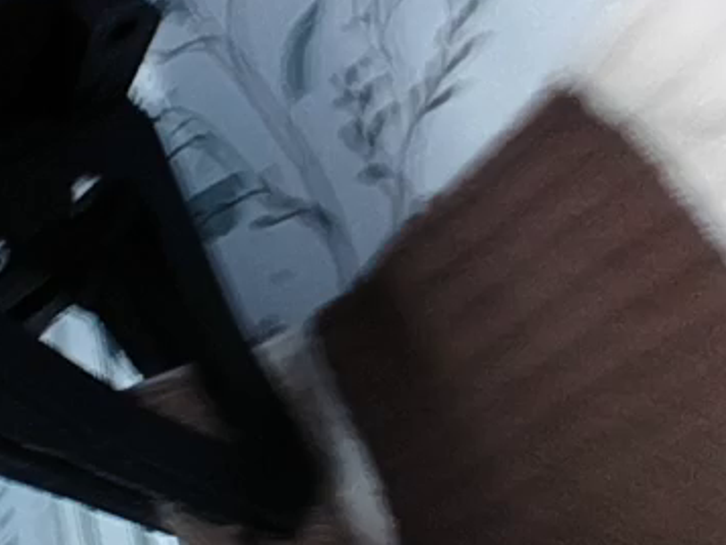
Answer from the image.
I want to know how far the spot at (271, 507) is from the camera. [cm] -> 11 centimeters
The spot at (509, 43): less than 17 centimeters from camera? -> Yes
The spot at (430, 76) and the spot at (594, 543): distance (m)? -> 0.08 meters
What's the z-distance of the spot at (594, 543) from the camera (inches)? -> 3 inches
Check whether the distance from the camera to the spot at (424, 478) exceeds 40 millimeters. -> Yes
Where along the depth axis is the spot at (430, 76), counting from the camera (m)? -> 0.12 meters
